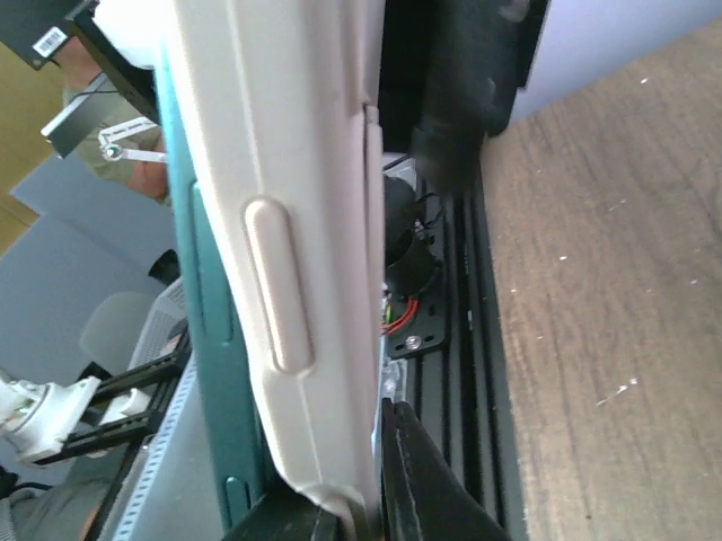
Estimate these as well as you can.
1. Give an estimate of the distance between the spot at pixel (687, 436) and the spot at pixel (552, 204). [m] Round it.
0.26 meters.
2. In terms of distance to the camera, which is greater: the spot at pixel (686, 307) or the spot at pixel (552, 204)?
The spot at pixel (552, 204).
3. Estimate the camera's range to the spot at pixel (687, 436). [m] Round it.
0.28 meters.
